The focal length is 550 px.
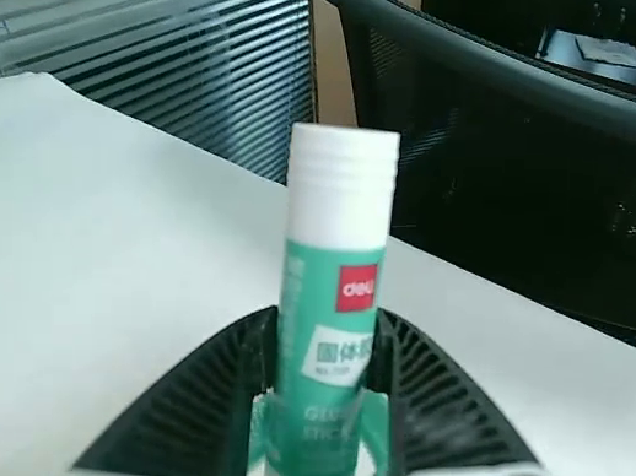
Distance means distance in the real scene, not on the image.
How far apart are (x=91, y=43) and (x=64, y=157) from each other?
0.37 metres

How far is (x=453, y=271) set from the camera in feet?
1.56

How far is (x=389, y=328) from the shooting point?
0.12 m

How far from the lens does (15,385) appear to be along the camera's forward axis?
0.36 m

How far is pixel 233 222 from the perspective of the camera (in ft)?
1.64

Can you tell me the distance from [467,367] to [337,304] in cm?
31.0

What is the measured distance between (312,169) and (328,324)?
3.3 cm

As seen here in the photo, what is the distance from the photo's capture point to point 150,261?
0.45m

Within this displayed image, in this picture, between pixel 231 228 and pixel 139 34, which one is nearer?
pixel 231 228

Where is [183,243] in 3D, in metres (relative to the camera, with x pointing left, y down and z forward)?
(0.113, 0.005, 0.473)

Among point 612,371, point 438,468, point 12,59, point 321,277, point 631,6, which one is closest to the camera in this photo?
point 438,468

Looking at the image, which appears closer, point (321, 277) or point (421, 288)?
point (321, 277)

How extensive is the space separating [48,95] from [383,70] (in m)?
0.40

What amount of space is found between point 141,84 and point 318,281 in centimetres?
91.8

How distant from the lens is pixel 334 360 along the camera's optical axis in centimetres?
12.0

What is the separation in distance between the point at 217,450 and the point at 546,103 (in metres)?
0.36

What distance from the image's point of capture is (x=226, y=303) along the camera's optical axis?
42.5 centimetres

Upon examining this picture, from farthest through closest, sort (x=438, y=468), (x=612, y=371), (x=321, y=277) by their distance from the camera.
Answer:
(x=612, y=371) > (x=321, y=277) > (x=438, y=468)

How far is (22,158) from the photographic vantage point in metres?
0.55

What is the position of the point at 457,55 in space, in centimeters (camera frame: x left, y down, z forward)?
(-9.9, -12.9, 38.8)

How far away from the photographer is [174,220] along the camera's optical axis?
0.49 meters

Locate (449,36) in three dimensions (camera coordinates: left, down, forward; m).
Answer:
(-0.093, -0.142, 0.387)

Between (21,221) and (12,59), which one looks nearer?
(21,221)
